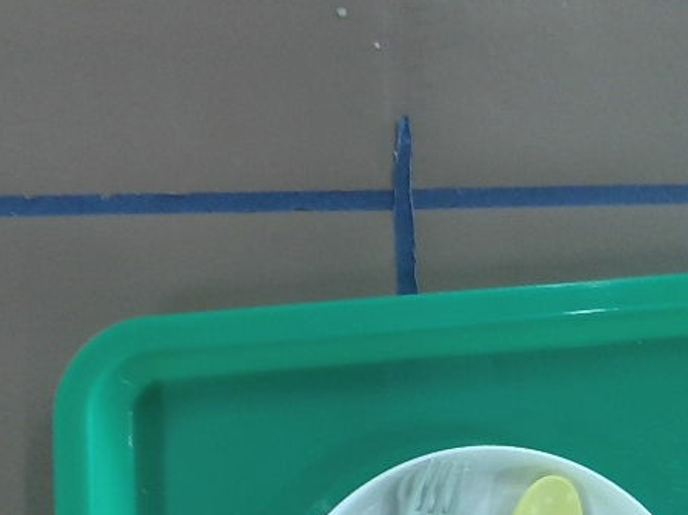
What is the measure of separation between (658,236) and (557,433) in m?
0.11

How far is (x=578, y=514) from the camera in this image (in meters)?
0.29

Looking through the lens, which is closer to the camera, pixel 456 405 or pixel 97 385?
pixel 97 385

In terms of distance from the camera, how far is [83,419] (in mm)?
267

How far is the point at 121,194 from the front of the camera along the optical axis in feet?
1.04

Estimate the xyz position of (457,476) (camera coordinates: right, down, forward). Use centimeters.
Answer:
(4.7, 9.1, 29.3)

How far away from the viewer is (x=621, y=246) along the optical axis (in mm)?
341

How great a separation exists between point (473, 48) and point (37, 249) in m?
0.22

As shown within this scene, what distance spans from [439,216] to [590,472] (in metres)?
0.13

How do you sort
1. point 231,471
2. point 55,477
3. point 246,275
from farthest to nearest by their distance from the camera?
point 246,275 → point 231,471 → point 55,477

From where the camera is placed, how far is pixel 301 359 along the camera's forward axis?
0.30 m

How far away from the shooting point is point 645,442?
1.050 ft

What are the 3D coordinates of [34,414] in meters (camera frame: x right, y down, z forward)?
(-0.131, 0.066, 0.290)

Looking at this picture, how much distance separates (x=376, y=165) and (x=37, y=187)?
0.503ft

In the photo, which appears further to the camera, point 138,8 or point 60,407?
point 138,8

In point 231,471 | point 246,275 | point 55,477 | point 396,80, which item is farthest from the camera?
point 396,80

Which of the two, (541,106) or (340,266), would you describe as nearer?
(340,266)

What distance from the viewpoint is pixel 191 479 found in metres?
0.29

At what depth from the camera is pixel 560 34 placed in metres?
0.36

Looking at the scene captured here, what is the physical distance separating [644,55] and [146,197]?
0.25 meters

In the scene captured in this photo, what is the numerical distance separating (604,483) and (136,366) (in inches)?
7.73

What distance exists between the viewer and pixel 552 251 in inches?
13.22

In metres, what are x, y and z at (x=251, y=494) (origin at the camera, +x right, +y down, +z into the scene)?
(-0.039, 0.100, 0.293)
